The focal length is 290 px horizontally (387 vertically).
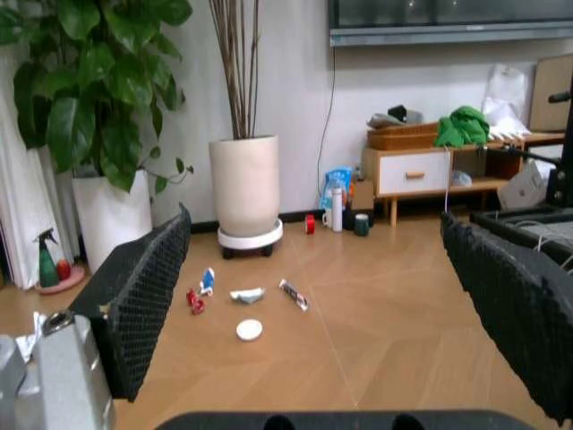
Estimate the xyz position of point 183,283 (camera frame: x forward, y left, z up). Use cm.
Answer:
(144.8, 50.5, -25.3)

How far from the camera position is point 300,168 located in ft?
6.851

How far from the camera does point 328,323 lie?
3.590ft

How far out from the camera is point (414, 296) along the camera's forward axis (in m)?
1.215

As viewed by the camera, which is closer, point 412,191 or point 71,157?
point 71,157

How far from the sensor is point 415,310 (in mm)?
1125

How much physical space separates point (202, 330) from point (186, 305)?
0.200m

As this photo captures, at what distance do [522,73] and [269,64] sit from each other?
75.62 inches

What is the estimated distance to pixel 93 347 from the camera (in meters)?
0.073

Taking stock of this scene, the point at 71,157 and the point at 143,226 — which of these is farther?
the point at 143,226

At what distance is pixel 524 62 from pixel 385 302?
204.6 cm

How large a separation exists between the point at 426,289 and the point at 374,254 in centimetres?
37.0

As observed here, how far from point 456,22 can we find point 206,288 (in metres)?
2.065

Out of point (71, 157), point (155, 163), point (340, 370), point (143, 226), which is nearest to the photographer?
point (340, 370)

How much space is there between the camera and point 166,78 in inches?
58.66

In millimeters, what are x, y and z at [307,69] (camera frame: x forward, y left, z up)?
(1986, -167, 761)

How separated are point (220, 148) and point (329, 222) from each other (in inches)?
32.92

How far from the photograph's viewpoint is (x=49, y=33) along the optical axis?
128.8 cm

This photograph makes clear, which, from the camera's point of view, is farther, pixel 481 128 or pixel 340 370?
pixel 481 128

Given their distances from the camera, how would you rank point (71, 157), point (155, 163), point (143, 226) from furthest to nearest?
point (155, 163) > point (143, 226) > point (71, 157)

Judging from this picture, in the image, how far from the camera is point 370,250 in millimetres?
1636

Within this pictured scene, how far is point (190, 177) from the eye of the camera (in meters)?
2.030

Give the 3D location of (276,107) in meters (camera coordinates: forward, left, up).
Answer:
(2.001, 0.050, 0.570)
